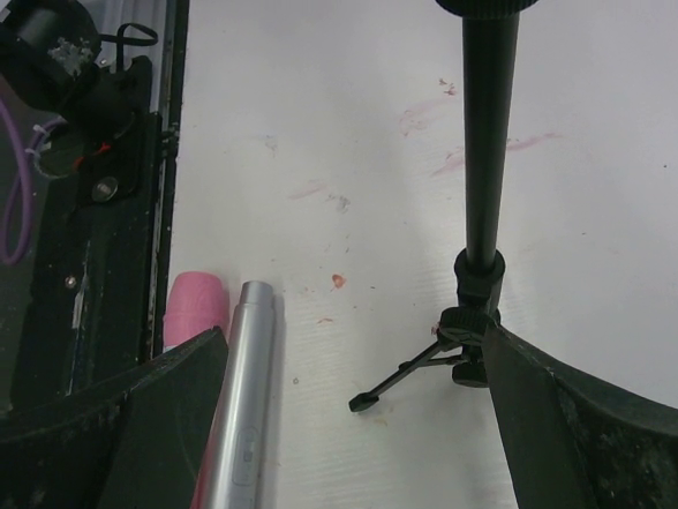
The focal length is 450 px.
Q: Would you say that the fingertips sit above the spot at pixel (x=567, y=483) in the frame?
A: Yes.
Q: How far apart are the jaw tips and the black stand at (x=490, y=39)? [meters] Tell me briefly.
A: Measured from the fingertips, the black stand at (x=490, y=39) is 0.095 meters away.
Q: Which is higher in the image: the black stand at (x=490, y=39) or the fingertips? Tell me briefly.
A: The black stand at (x=490, y=39) is higher in the image.
